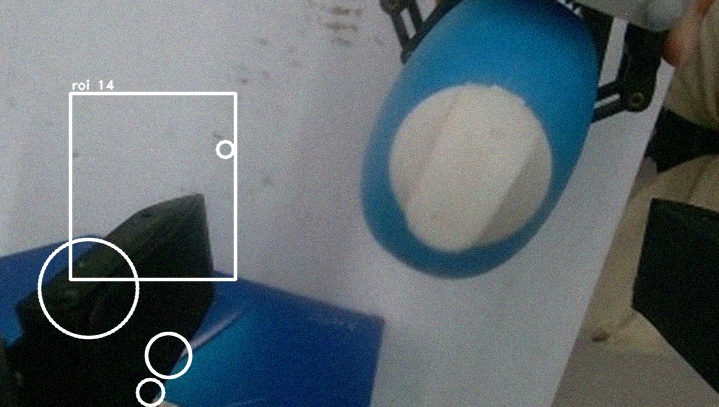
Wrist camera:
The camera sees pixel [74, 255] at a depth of 33 cm.
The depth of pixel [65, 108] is 37 cm.
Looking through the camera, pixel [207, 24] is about 34 cm away.
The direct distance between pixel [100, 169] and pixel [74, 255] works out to 8 cm.
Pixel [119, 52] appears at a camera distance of 35 cm.
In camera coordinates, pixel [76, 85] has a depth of 36 cm.
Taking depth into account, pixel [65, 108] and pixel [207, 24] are 13 cm apart.
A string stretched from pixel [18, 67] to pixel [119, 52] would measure 8 cm.
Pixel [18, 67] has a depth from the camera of 36 cm.
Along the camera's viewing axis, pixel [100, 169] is 37 cm out.
